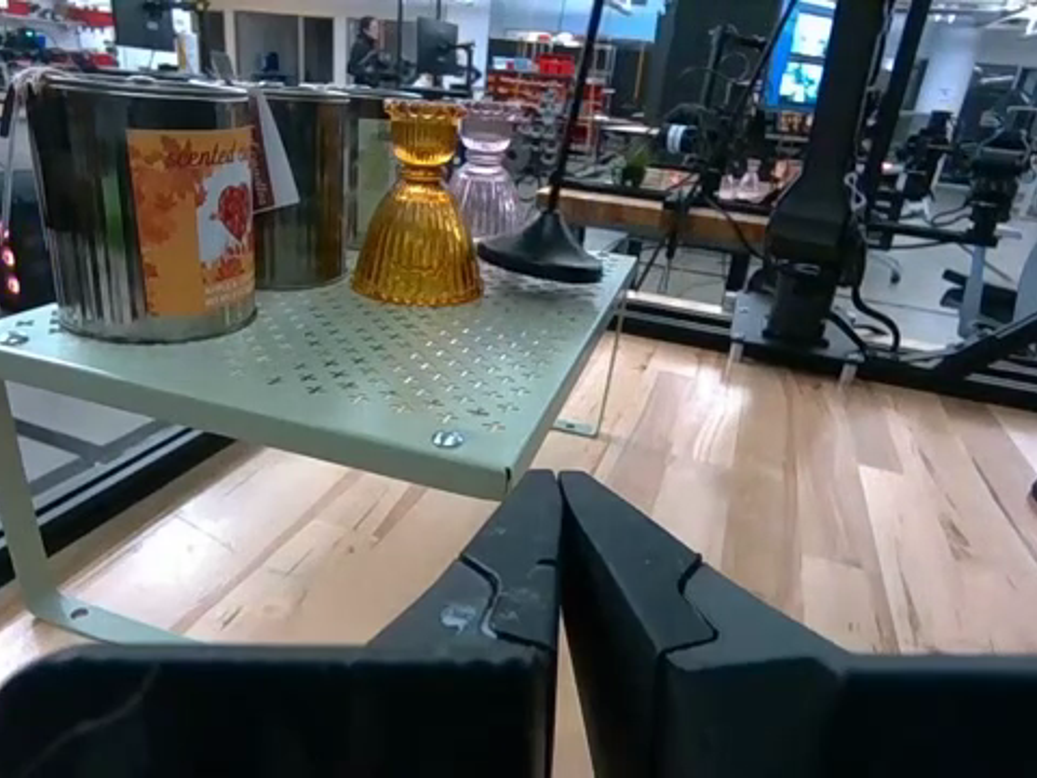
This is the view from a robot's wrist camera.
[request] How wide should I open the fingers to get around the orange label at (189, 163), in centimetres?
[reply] 4.3 cm, roughly.
